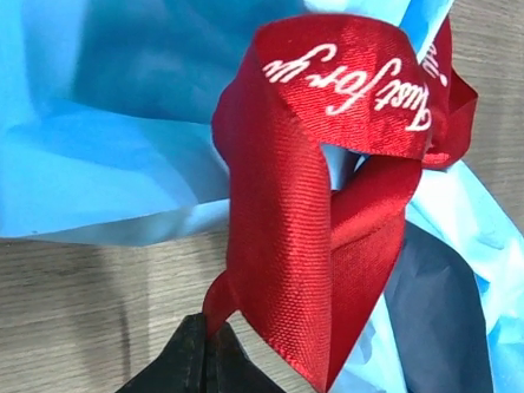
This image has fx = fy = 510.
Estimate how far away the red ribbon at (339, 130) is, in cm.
9.9
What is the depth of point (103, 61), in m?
0.128
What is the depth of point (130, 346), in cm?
17.9
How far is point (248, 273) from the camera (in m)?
0.099
